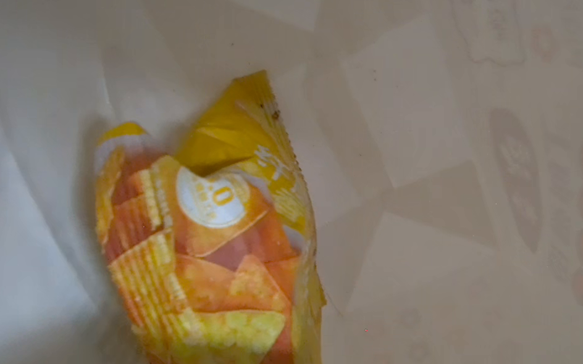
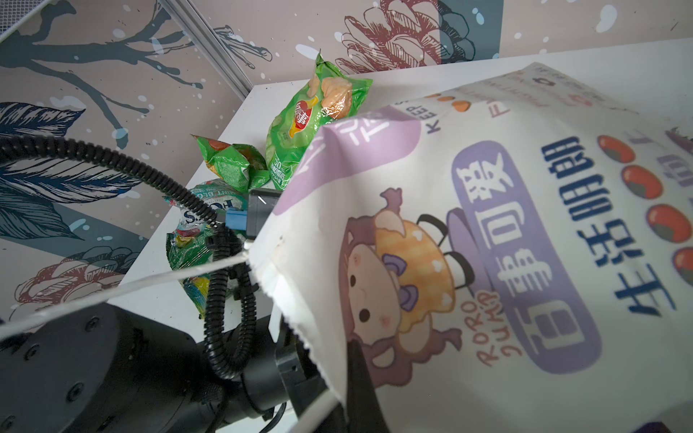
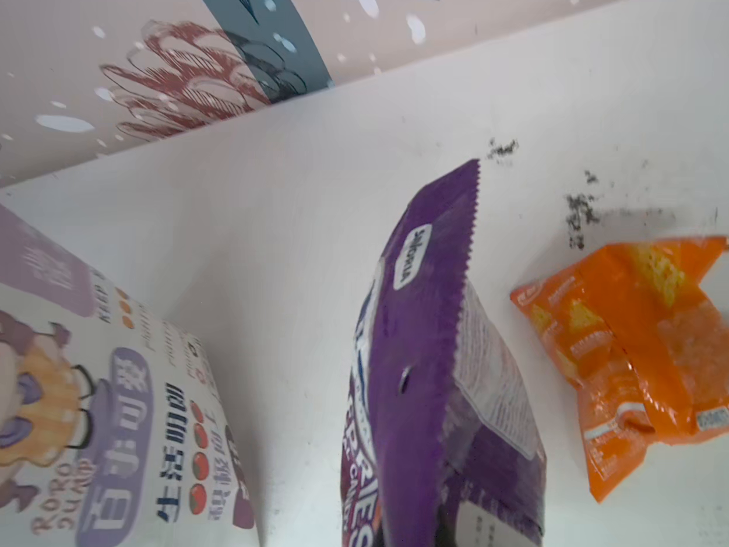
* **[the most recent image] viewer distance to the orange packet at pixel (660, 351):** 192 millimetres.
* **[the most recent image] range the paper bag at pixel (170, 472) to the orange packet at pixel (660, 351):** 277 millimetres.
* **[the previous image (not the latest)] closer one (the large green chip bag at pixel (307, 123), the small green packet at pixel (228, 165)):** The large green chip bag.
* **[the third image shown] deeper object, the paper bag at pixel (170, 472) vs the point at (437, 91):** The point at (437, 91).
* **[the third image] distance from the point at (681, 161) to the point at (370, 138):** 279 millimetres.
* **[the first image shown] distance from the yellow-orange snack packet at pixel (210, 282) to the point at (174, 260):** 13 millimetres.
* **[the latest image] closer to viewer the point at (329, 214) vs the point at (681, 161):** The point at (681, 161).
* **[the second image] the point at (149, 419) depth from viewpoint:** 121 millimetres.
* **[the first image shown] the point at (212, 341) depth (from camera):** 140 millimetres.
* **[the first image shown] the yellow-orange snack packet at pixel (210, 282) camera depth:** 141 millimetres.
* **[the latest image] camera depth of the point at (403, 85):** 424 millimetres.
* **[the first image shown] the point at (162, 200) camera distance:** 143 millimetres.
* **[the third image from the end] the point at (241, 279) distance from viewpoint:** 142 millimetres.
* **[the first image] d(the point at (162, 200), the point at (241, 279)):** 34 millimetres.
